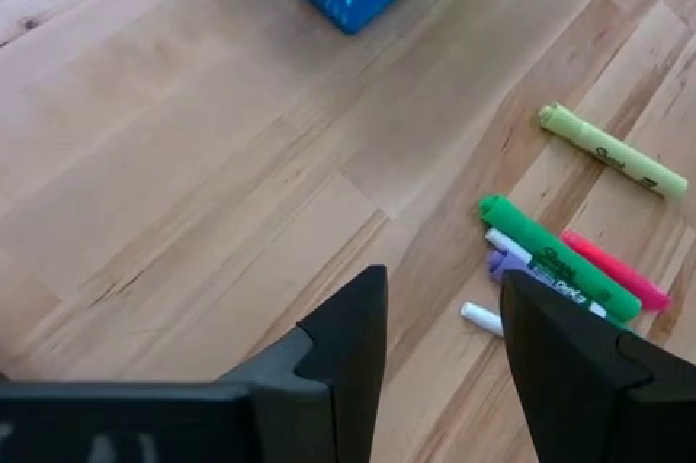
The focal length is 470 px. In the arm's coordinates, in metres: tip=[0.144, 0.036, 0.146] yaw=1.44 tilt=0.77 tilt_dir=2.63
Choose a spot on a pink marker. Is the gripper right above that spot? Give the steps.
Pink marker: at (634, 283)
Where the gripper would land: (331, 342)
Gap right in the image: about 0.195 m
Gap up in the image: about 0.042 m
Image right, in the arm's axes = (cos(yaw), sin(yaw)) = (cos(1.44), sin(1.44)) = (0.130, 0.991)
Image up, in the arm's axes = (-sin(yaw), cos(yaw)) = (-0.991, 0.130)
Move = gap right * image right + gap up * image up = 0.195 * (0.130, 0.991) + 0.042 * (-0.991, 0.130) = (-0.016, 0.199) m
Target = tip + move = (0.144, 0.036) + (-0.016, 0.199) = (0.128, 0.235) m
Length of the move = sqrt((-0.016)^2 + 0.199^2) = 0.200 m
Lined up (within 0.02 m)? 0.200 >= 0.02, so no
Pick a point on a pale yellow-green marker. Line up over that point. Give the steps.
Pale yellow-green marker: at (560, 121)
Where the gripper would land: (331, 342)
Gap right in the image: about 0.143 m
Gap up in the image: about 0.148 m
Image right, in the arm's axes = (cos(yaw), sin(yaw)) = (cos(1.44), sin(1.44)) = (0.130, 0.991)
Image up, in the arm's axes = (-sin(yaw), cos(yaw)) = (-0.991, 0.130)
Move = gap right * image right + gap up * image up = 0.143 * (0.130, 0.991) + 0.148 * (-0.991, 0.130) = (-0.128, 0.161) m
Target = tip + move = (0.144, 0.036) + (-0.128, 0.161) = (0.016, 0.197) m
Length of the move = sqrt((-0.128)^2 + 0.161^2) = 0.206 m
Lined up before the move (within 0.02 m)? 0.206 >= 0.02, so no
